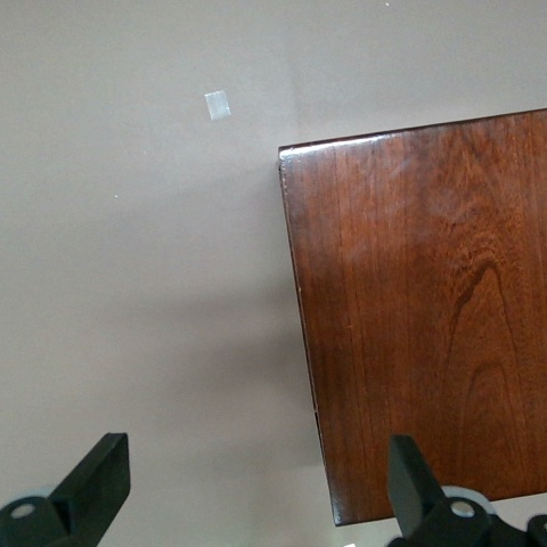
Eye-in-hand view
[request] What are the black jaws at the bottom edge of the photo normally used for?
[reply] They are normally used for gripping and picking up objects.
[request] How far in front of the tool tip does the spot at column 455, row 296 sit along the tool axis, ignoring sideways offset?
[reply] About 20.6 centimeters.
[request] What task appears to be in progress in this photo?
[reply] No clear task is evident.
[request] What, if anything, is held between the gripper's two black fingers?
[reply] Nothing is visibly held between the gripper's fingers.
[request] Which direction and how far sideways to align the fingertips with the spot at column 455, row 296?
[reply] Right by 15.0 centimeters.
